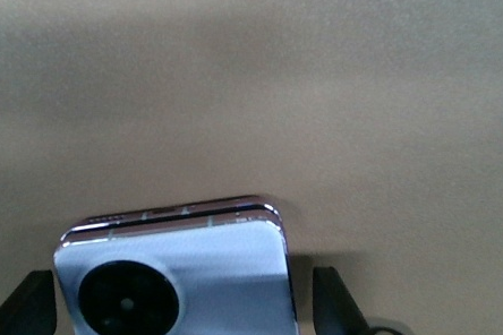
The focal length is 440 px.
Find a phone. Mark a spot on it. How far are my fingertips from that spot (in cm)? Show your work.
Where the fingertips would meet: at (184, 276), depth ≈ 16.4 cm
Phone: at (179, 297), depth ≈ 13.6 cm
Ahead = object depth - fingertip depth = 13.6 - 16.4 = -2.8 cm
Right of the fingertips ≈ 0.0 cm
Down from the fingertips ≈ -0.4 cm
Straight-line distance = √(ahead² + right² + down²) = √((-2.8)² + 0.0² + (-0.4)²) = 2.8 cm
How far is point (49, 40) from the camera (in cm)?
13.2
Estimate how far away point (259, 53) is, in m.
0.130
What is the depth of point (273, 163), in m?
0.139
